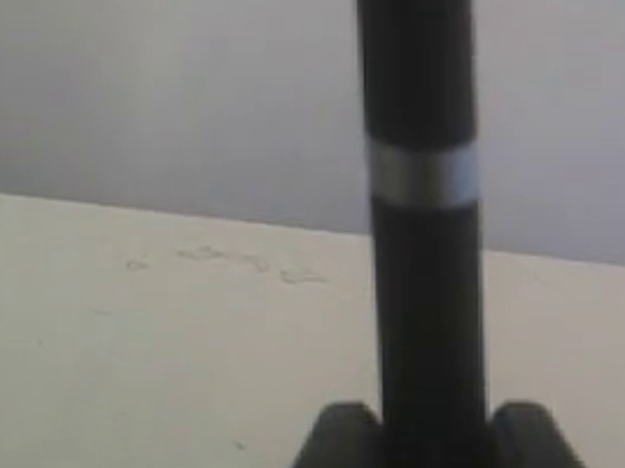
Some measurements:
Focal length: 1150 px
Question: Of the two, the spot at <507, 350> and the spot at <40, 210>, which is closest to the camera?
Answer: The spot at <507, 350>.

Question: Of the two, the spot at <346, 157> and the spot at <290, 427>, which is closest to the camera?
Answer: The spot at <290, 427>.

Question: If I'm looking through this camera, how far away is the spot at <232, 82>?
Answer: 58.5cm.

